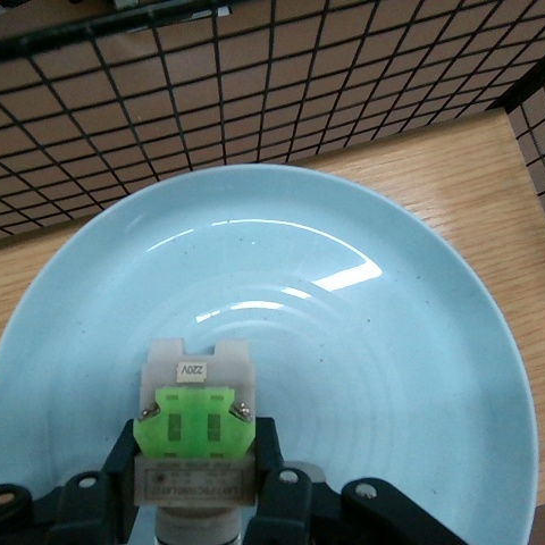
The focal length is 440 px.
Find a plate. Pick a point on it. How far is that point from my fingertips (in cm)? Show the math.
Where the fingertips would meet: pixel (200, 443), depth: about 16.4 cm
Plate: pixel (392, 379), depth: about 16.4 cm
Ahead = object depth - fingertip depth = 16.4 - 16.4 = 0.0 cm
Right of the fingertips: about 7.2 cm
Down from the fingertips: about -2.4 cm
Straight-line distance = sqrt(ahead^2 + right^2 + down^2) = sqrt(0.0^2 + 7.2^2 + (-2.4)^2) = 7.6 cm
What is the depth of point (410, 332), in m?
0.17
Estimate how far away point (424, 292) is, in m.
0.17
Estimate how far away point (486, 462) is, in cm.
15.5
